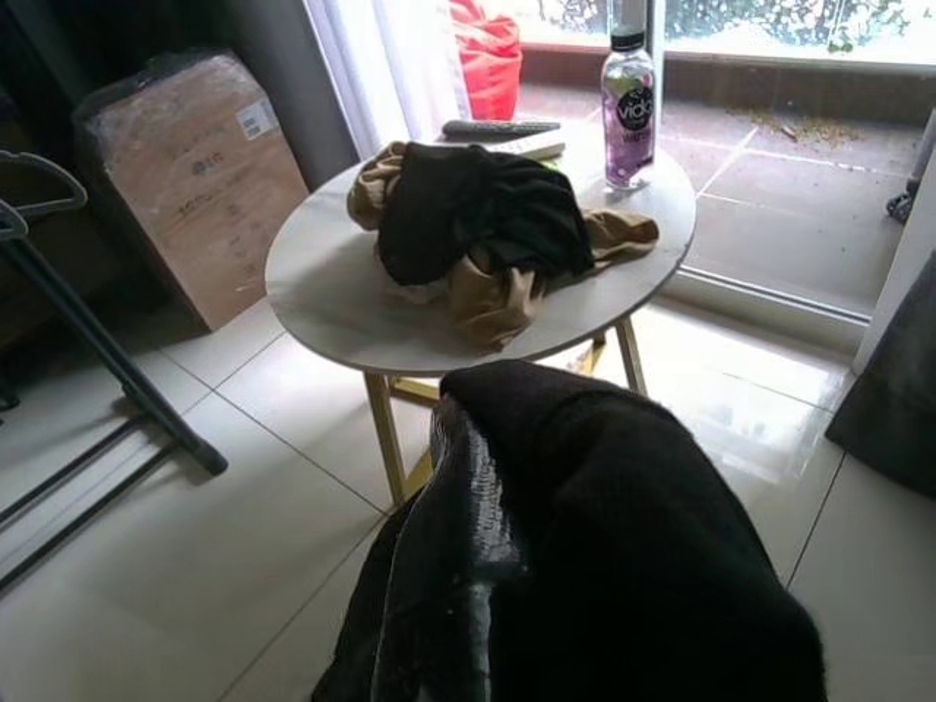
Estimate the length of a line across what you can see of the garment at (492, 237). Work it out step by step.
Physical size ≈ 18.7 cm
Edge pixels: (453, 318), (530, 161)
Apparent size = √((530 − 453)² + (318 − 161)²) = 175 px
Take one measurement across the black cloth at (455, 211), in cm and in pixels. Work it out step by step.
Physical size ≈ 20.4 cm
Edge pixels: (383, 216), (575, 203)
Apparent size = √((575 − 383)² + (216 − 203)²) = 192 px
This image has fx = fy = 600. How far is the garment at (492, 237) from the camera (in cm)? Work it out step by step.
Depth = focal length × physical size / apparent size = 600 × 18.7 / 175 = 64.1 cm
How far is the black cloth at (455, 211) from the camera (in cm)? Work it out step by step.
Depth = focal length × physical size / apparent size = 600 × 20.4 / 192 = 63.8 cm
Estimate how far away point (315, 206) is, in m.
0.885
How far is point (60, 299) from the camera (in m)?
0.870
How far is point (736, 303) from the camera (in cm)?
113.5
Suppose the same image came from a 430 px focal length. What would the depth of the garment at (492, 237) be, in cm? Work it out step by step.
Depth = focal length × physical size / apparent size = 430 × 18.7 / 175 = 45.9 cm
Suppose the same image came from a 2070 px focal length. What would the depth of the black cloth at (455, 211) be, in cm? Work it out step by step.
Depth = focal length × physical size / apparent size = 2070 × 20.4 / 192 = 219.9 cm
